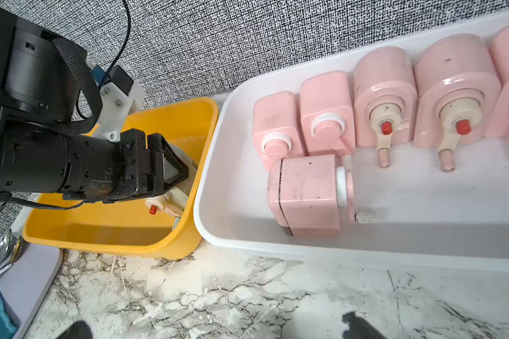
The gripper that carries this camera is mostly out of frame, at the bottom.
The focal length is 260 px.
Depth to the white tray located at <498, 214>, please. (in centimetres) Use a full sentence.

The camera is 23 cm from the white tray located at <498, 214>.

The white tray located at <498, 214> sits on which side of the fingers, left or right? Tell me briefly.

Confirmed: right.

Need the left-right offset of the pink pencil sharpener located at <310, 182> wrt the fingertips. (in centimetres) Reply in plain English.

Roughly 9 cm to the right for the pink pencil sharpener located at <310, 182>.

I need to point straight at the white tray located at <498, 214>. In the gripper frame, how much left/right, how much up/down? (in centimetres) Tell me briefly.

You'd move 25 cm to the right and 4 cm down.

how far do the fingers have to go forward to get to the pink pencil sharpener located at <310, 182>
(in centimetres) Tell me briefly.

About 16 cm, forward only.

